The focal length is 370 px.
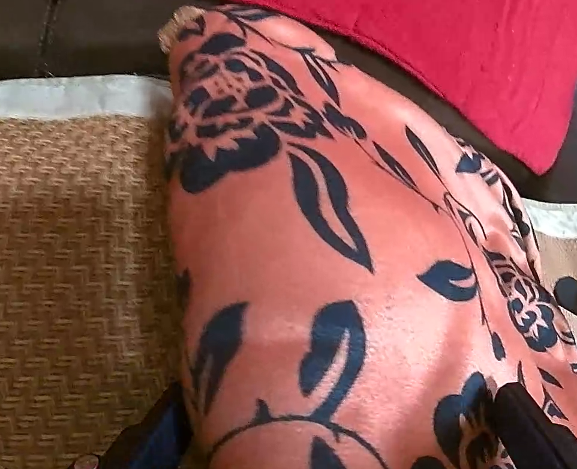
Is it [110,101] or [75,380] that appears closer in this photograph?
[75,380]

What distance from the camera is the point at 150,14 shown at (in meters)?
0.207

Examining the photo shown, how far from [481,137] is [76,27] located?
419mm

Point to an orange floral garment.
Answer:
[345,290]

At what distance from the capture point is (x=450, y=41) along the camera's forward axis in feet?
0.974

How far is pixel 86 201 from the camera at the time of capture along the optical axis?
14.0 centimetres

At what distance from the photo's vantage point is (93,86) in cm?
18.3

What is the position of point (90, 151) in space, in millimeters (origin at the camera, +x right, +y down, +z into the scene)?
(-95, -41, 154)

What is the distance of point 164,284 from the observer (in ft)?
0.459

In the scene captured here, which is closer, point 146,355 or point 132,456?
point 132,456

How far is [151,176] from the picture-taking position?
0.529ft

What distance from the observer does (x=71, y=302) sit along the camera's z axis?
0.118 metres

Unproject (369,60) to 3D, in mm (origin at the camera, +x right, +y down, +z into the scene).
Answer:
(63, -148, 282)

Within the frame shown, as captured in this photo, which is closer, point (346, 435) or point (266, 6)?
point (346, 435)

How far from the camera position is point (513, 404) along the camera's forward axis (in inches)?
3.11

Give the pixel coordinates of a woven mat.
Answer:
[15,260]

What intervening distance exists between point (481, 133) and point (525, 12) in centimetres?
16.8

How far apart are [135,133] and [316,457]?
0.166 meters

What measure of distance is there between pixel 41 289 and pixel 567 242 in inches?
22.76
